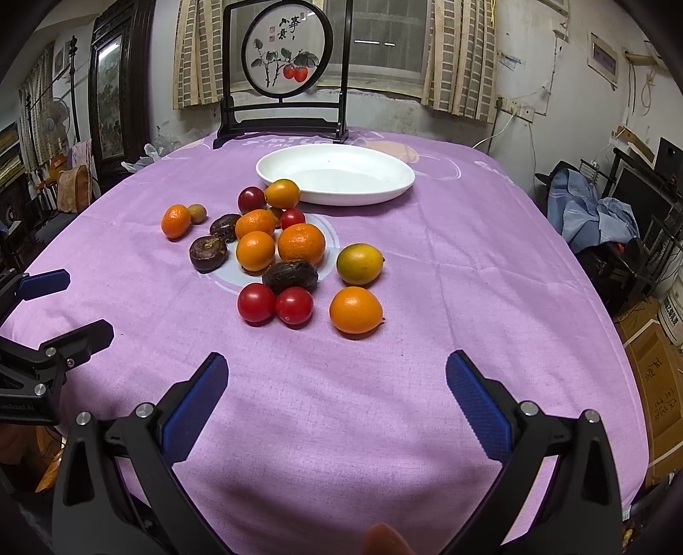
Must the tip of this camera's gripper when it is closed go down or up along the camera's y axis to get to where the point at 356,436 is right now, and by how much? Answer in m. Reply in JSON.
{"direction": "down", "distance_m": 0.057}

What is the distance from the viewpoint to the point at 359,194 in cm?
30.6

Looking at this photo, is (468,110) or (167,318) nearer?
(167,318)

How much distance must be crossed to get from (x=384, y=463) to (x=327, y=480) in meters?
0.034

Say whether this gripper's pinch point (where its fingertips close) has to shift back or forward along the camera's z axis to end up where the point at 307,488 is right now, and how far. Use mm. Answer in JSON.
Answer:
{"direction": "back", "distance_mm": 21}

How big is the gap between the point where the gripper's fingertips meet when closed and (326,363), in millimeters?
53

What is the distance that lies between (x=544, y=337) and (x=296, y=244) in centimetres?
25.3

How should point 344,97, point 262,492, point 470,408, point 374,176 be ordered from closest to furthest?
point 470,408, point 262,492, point 374,176, point 344,97

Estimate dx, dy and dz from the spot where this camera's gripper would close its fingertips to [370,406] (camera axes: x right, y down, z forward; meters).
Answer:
(0.019, 0.044, 0.022)

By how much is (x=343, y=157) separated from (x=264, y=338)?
1.356 feet

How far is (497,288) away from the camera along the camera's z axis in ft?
0.775

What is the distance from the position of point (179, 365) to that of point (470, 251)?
31.7 centimetres

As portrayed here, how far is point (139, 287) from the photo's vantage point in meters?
0.220

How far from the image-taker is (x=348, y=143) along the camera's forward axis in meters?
0.606

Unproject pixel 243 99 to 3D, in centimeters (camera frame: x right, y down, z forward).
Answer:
(-50.5, -95.5, 109.1)

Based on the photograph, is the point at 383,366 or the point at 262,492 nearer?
the point at 262,492

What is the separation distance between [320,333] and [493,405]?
14.7cm

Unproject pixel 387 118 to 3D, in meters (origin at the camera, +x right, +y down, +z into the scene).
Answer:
(0.240, -0.771, 1.082)

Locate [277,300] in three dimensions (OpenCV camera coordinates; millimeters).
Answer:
(-46, 16, 198)

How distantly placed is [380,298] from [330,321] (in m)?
0.050

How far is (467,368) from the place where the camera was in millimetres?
89

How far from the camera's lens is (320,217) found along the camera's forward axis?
327 millimetres

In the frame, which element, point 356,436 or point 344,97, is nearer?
point 356,436

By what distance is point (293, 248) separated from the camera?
23.4 cm

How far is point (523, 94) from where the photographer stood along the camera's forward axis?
793mm

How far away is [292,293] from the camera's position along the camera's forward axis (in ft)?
0.647

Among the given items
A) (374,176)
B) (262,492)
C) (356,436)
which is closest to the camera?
(262,492)
